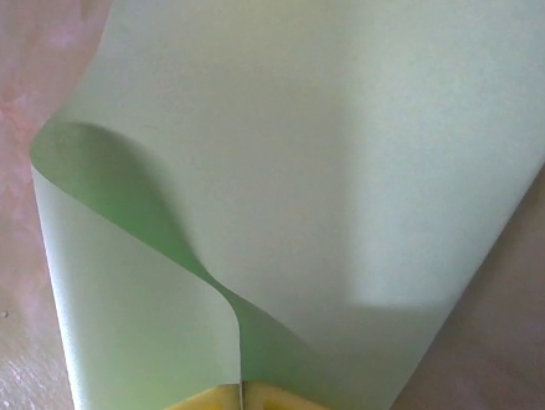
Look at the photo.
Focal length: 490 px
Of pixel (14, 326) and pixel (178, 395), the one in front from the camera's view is pixel (178, 395).
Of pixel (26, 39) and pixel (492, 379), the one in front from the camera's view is pixel (492, 379).
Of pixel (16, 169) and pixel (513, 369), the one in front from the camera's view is pixel (513, 369).
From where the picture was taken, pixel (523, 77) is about 7.7 centimetres away.
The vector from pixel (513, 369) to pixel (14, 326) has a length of 12.3 centimetres.
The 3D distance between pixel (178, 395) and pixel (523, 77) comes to 8.8 centimetres.
